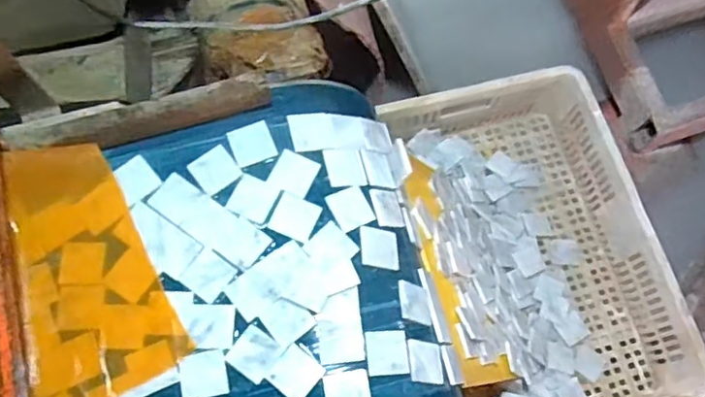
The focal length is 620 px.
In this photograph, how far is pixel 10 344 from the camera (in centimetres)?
53.4

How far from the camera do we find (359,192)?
2.287 feet

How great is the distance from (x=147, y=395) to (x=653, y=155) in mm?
1056

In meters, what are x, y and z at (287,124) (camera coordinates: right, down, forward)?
(-0.072, -0.081, 0.701)

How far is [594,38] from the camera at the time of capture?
4.143ft

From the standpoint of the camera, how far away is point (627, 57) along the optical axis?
1.20 metres

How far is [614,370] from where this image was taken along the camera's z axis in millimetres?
939

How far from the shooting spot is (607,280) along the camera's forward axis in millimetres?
991

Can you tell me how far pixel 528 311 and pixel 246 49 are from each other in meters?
0.57

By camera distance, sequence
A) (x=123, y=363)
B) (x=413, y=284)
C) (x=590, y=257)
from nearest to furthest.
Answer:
1. (x=123, y=363)
2. (x=413, y=284)
3. (x=590, y=257)

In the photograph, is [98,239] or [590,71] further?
[590,71]

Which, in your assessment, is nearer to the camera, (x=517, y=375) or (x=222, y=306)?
(x=222, y=306)

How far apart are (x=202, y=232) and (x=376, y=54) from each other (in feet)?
1.60

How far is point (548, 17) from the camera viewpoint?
1.37 metres

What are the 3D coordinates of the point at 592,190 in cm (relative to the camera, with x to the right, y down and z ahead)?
(40.3, -1.2, 101.9)

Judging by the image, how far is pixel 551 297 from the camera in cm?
96.8

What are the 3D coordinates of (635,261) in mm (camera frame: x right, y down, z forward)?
(444, 99, 941)

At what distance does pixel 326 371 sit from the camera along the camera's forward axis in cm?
62.1

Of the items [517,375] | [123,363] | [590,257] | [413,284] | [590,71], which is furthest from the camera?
[590,71]

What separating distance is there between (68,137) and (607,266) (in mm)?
811

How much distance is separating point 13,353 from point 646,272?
860 mm

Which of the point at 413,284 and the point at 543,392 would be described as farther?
the point at 543,392

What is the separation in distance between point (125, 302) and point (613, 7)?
102.3 centimetres
